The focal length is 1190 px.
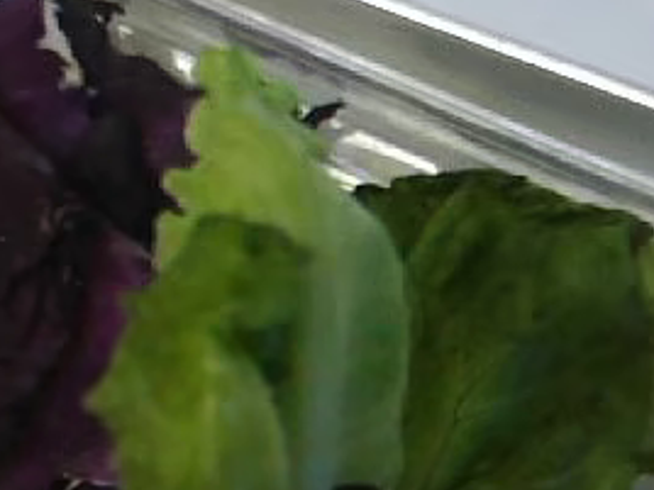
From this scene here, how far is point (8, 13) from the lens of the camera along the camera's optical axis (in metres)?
0.21

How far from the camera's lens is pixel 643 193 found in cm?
22.0

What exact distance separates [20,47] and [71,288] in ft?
0.15

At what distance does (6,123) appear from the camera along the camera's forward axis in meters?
0.19

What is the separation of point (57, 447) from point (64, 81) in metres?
0.06

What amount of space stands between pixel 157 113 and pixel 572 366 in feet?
0.27

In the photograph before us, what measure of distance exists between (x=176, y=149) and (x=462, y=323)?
0.06 meters

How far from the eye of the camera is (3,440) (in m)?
0.20

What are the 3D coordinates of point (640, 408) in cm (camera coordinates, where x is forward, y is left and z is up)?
(18.3, -4.8, -2.5)

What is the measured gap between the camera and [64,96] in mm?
205

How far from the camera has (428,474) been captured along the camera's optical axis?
0.20 metres

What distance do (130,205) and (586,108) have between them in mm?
84

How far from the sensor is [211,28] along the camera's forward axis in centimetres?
23.3

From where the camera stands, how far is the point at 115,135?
0.667ft

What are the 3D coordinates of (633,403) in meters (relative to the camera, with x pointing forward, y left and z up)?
(0.183, -0.047, -0.024)

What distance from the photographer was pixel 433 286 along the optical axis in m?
0.20

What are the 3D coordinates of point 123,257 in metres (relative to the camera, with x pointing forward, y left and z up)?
(0.190, 0.033, -0.002)
